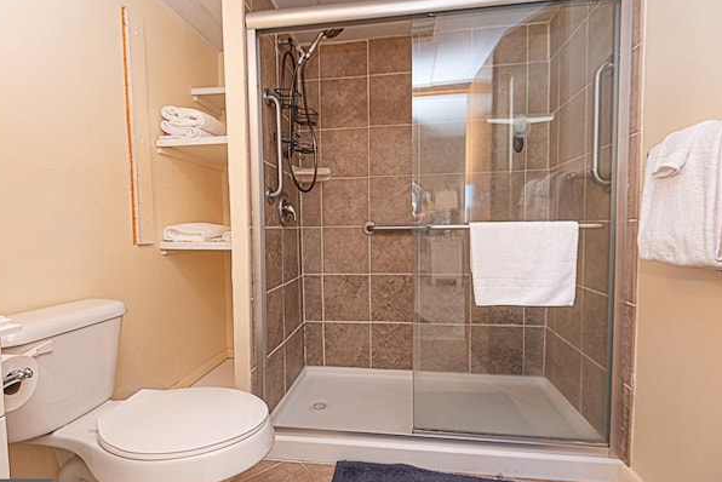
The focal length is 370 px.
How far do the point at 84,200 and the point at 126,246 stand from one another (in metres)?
0.25

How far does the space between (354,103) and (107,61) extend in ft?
4.23

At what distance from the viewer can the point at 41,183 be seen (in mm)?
1143

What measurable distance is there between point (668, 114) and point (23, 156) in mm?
1937

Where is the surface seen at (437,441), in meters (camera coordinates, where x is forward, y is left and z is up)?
(1.51, -0.31, -0.82)

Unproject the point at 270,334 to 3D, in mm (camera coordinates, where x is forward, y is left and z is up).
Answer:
(1710, 417, -434)

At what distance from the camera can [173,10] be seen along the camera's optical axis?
5.89 feet

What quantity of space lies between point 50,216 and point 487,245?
59.8 inches

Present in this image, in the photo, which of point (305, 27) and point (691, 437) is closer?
point (691, 437)

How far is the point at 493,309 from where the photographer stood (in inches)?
70.3

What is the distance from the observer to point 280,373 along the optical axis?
185cm

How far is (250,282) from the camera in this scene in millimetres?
1530

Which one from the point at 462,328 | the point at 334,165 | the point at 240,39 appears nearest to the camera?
the point at 240,39

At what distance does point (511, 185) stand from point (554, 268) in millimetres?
429

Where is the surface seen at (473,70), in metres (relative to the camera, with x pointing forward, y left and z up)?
(1.70, -0.50, 0.76)

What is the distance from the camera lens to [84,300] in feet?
4.10

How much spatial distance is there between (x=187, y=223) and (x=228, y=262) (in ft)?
1.61

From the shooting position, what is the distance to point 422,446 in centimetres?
149

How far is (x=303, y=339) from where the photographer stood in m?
2.36

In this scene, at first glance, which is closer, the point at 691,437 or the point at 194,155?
the point at 691,437

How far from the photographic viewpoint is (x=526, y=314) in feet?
6.03

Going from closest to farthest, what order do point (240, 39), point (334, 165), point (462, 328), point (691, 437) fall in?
1. point (691, 437)
2. point (240, 39)
3. point (462, 328)
4. point (334, 165)

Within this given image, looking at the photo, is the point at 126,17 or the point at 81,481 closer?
the point at 81,481
